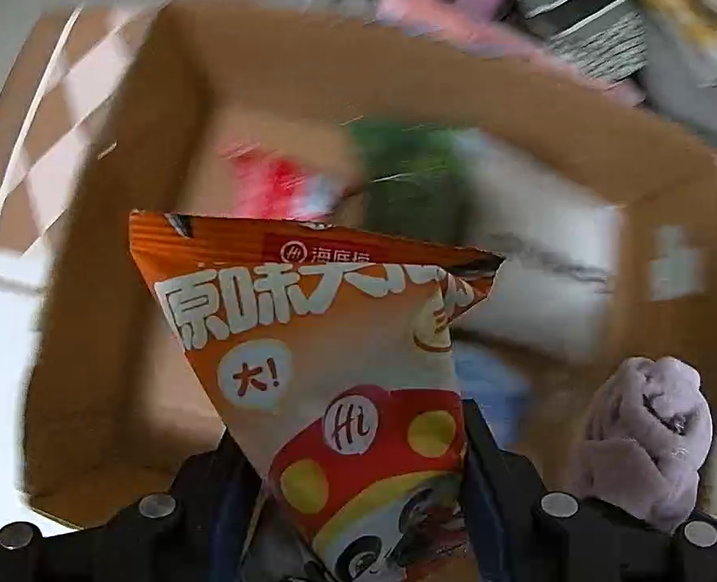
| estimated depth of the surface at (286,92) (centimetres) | 26.6 |
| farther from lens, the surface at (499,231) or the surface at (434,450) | surface at (499,231) |
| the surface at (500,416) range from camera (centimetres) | 25.3 |
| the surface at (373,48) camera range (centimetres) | 21.8 |
